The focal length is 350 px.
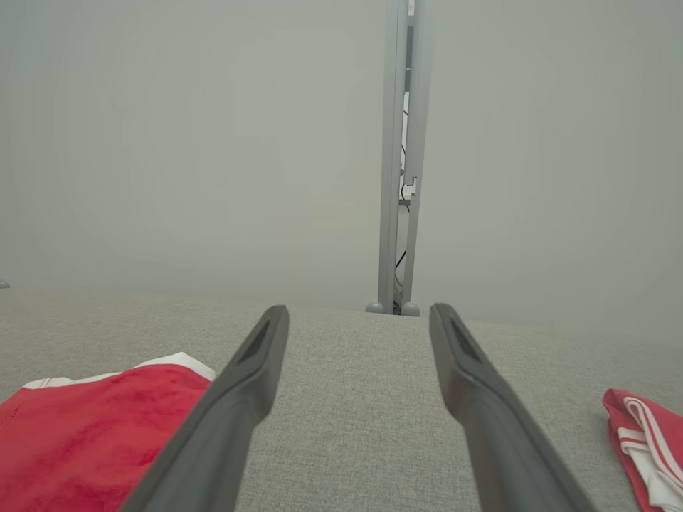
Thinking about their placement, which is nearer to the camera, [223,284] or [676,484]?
[676,484]

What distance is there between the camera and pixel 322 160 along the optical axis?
0.667 metres

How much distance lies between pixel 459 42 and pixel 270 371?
65.0 cm

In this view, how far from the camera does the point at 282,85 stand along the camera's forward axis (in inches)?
24.88

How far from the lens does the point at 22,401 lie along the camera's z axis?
243 millimetres

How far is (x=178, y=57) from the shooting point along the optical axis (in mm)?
642

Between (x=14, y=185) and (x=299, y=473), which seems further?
(x=14, y=185)

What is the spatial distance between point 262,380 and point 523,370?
327mm

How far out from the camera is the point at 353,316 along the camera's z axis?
17.23 inches

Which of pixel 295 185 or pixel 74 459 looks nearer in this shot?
pixel 74 459

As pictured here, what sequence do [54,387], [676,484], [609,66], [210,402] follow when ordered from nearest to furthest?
[210,402] < [676,484] < [54,387] < [609,66]

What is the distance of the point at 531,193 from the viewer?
2.029 ft

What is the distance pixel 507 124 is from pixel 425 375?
0.479m

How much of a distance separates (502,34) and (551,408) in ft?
1.831

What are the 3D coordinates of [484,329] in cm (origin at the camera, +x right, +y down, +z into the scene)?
(16.9, 8.7, 40.9)

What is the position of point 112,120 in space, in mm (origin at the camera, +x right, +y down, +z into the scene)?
(-457, -270, 704)

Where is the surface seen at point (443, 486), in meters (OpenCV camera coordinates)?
(0.064, 0.145, 0.216)

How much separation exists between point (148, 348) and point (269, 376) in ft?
1.110

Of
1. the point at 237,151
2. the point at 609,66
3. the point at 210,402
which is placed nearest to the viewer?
the point at 210,402

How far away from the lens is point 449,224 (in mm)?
675

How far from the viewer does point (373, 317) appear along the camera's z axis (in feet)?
1.421

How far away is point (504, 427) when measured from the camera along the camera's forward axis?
66 mm

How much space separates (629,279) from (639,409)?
517mm
